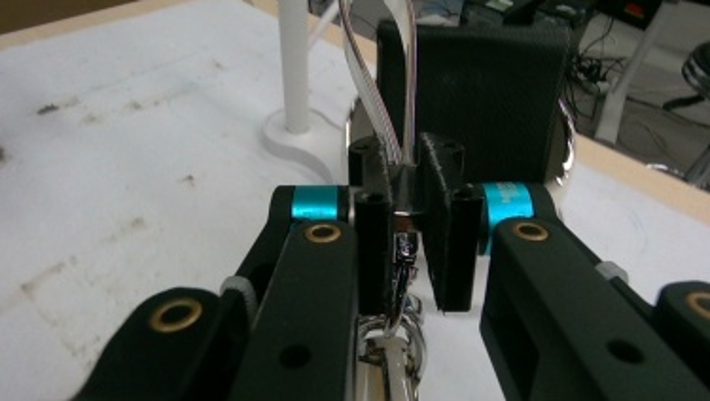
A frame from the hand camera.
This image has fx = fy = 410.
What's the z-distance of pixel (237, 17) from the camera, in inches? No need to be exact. 21
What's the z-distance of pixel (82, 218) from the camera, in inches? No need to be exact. 11
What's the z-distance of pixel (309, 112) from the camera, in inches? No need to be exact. 13
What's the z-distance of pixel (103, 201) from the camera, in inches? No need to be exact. 12
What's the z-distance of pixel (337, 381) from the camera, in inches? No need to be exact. 2
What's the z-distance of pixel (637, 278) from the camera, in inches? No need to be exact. 11
